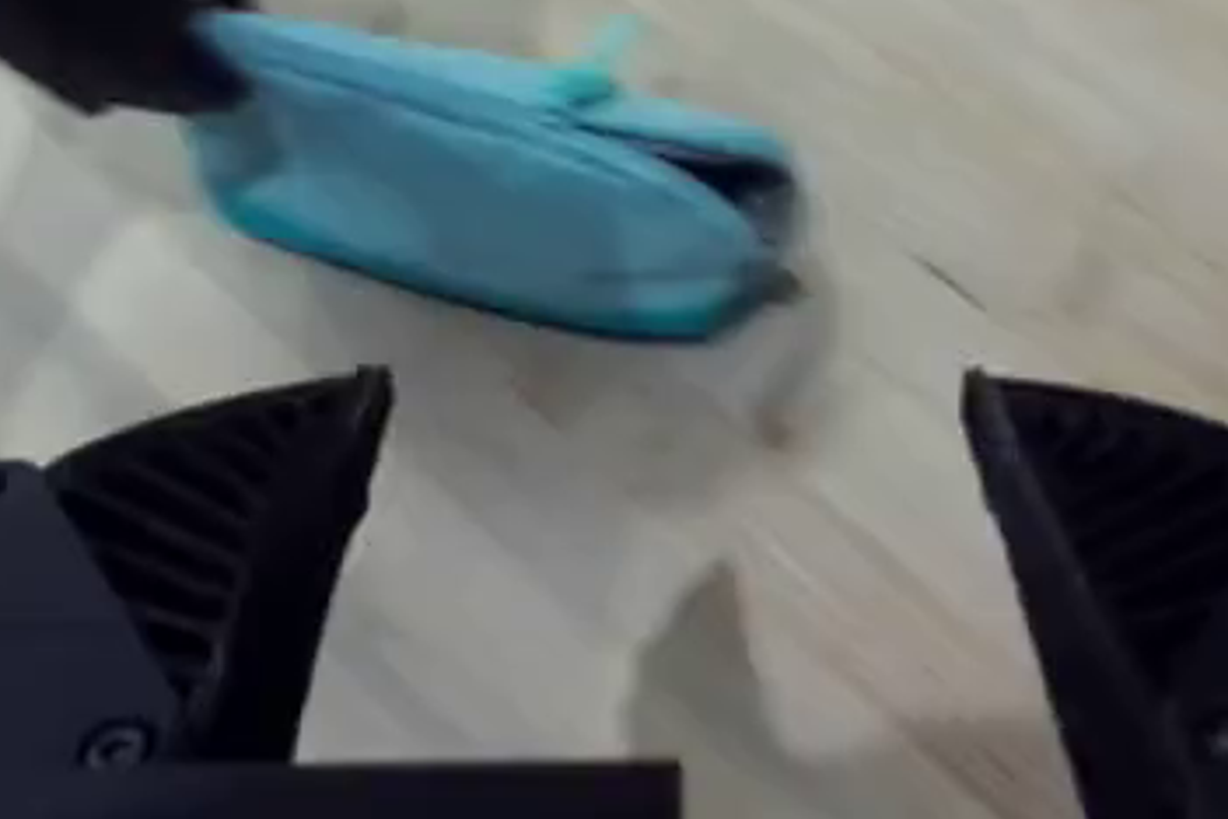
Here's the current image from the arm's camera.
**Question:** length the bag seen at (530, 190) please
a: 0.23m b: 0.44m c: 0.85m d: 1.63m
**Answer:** a

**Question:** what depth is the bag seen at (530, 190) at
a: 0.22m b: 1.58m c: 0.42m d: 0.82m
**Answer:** c

